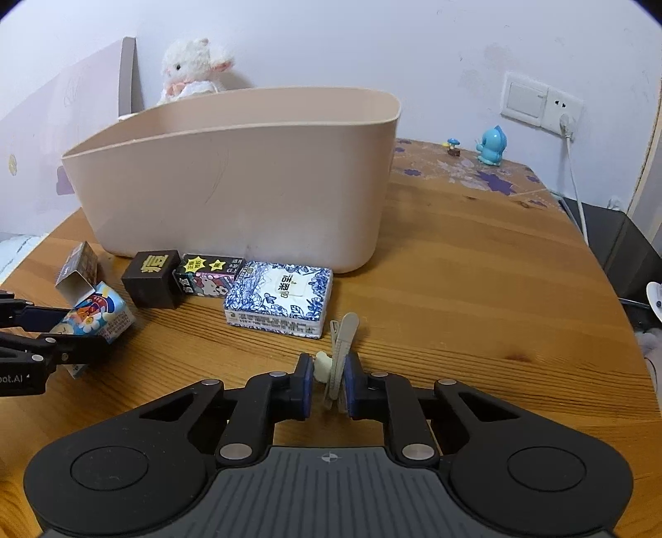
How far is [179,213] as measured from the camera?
0.20m

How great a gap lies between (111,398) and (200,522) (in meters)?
0.17

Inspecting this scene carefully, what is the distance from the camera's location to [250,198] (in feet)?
0.60

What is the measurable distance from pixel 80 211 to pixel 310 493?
1.715 feet

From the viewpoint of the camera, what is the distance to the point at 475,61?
0.39m

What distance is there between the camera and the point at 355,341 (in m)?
0.20

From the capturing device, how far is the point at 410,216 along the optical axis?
1.016ft

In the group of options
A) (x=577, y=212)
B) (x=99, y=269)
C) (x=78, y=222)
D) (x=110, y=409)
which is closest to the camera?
(x=110, y=409)

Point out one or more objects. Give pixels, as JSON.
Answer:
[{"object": "hair clip", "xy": [341, 351]}]

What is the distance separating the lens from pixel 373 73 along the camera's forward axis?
456 mm

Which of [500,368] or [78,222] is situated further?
[78,222]

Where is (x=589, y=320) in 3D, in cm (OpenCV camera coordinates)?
(23.3, 2.5, 20.3)

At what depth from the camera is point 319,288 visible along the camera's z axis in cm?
19.8

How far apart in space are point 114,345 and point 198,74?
49.0 cm

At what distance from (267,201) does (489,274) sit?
7.58 inches

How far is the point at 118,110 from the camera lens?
49.1 centimetres

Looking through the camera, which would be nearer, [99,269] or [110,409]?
[110,409]

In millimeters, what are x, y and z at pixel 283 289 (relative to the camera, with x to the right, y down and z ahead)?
(-29, -1, 197)
